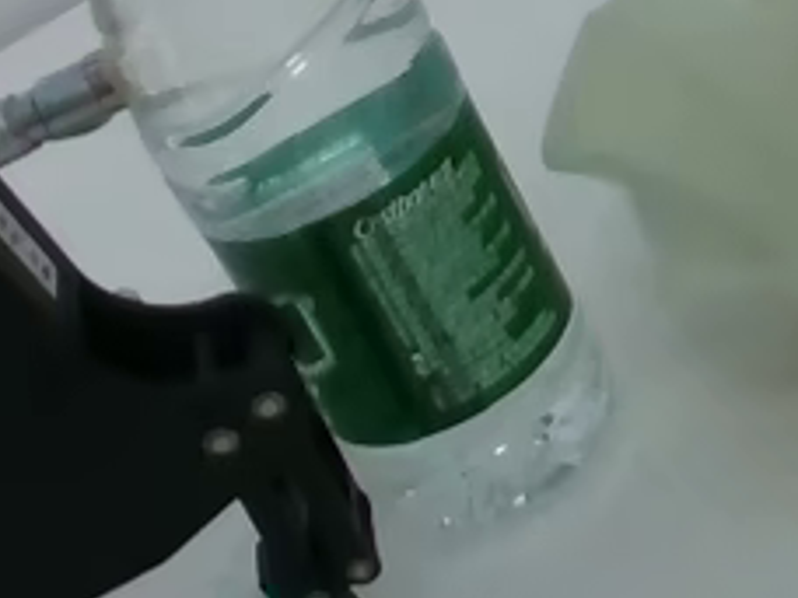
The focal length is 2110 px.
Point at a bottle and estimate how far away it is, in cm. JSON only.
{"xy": [306, 117], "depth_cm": 38.6}
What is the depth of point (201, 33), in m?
0.380
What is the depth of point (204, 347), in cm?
35.0
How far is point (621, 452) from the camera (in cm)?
44.1
